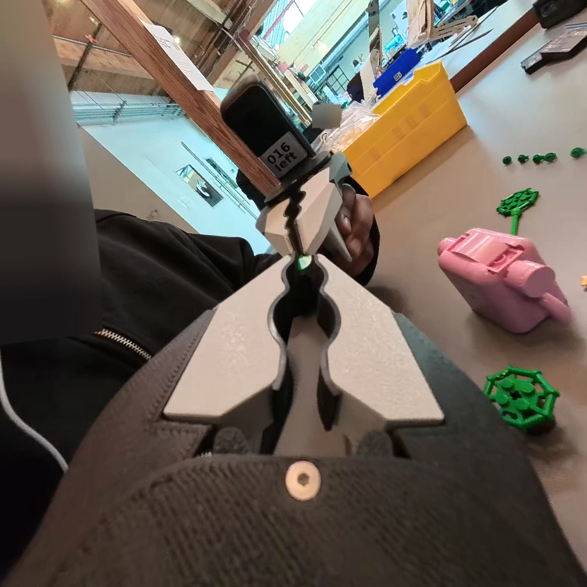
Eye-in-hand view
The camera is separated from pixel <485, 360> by 166 mm.
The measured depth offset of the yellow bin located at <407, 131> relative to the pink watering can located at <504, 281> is 303 mm.
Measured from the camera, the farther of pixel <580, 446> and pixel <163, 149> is pixel <163, 149>.
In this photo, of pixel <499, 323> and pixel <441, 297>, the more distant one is pixel <441, 297>.
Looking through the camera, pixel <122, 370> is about 259 mm away.
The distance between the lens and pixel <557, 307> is 136 mm.
